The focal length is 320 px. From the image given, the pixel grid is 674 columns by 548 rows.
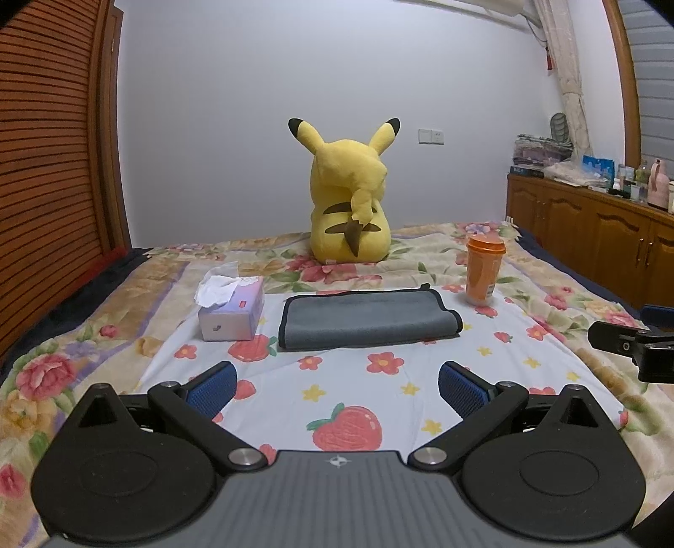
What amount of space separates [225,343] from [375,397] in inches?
10.53

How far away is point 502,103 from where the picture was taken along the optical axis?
5.345 ft

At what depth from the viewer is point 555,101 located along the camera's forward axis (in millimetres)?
1525

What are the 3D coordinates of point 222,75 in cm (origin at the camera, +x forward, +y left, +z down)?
(142.1, 69.5, -127.3)

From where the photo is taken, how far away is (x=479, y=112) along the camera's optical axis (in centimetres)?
165.7

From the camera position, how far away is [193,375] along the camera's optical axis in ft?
1.35

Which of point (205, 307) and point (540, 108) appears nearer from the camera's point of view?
point (205, 307)

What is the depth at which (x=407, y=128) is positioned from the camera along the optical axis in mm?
1688

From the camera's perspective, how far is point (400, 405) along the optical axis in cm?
36.2

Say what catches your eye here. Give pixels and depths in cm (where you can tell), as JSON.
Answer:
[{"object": "black hem", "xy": [367, 321], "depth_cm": 52.6}, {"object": "slatted wardrobe", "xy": [51, 169]}, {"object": "purple tissue box", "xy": [232, 312], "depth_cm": 48.4}, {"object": "white flowered cloth", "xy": [379, 396], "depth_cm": 37.9}, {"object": "orange lidded cup", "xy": [485, 270], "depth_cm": 57.0}, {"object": "yellow plush toy", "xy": [350, 198], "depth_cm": 83.8}]

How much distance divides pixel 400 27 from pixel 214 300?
1977 mm

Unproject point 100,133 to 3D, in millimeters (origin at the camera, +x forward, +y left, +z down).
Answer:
(671, 753, -498)

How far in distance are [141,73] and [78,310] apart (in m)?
1.75

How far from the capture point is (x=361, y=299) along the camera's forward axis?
624 millimetres

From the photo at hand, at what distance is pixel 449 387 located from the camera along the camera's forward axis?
0.12m

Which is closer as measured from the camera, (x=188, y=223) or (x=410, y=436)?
(x=410, y=436)

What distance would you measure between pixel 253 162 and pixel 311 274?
47.01 inches

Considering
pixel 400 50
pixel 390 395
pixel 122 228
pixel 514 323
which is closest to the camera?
pixel 390 395
